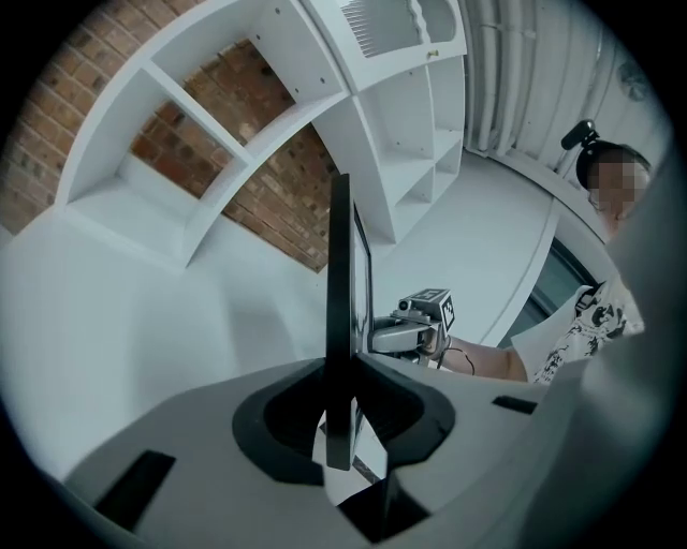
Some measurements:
> I want the one farther from the camera, the spot at (x=301, y=173) or the spot at (x=201, y=211).
the spot at (x=301, y=173)
> Determine the distance from the spot at (x=312, y=290) to the spot at (x=392, y=270). (Unit: inches) Round it.
21 inches
> Relative to the spot at (x=312, y=290), how far back does the spot at (x=392, y=270) sit in inches? Round it.
5 inches
